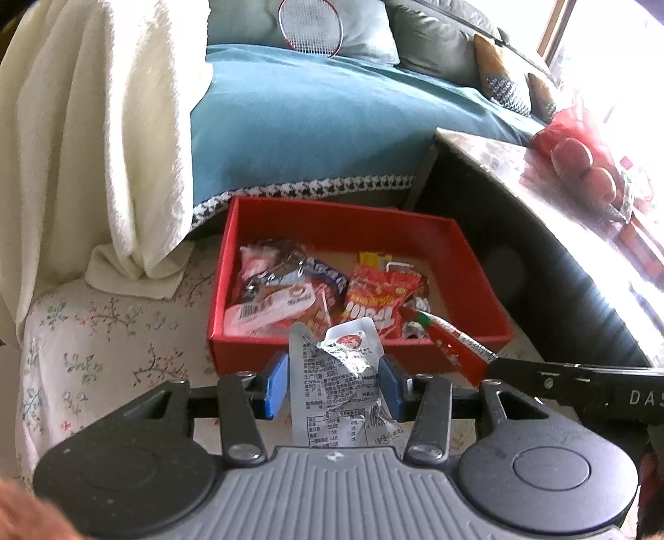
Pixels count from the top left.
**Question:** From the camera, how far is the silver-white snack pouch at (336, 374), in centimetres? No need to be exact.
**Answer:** The depth is 15 centimetres.

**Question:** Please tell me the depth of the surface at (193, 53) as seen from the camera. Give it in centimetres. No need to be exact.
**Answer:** Roughly 23 centimetres.

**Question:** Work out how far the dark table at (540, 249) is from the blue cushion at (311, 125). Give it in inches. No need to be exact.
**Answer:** ~13 inches

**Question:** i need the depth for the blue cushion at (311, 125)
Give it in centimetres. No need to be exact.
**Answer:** The depth is 33 centimetres.

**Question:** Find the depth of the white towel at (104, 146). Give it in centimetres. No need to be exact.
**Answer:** Roughly 18 centimetres.

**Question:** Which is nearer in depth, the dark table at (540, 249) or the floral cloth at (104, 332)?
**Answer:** I'd say the floral cloth.

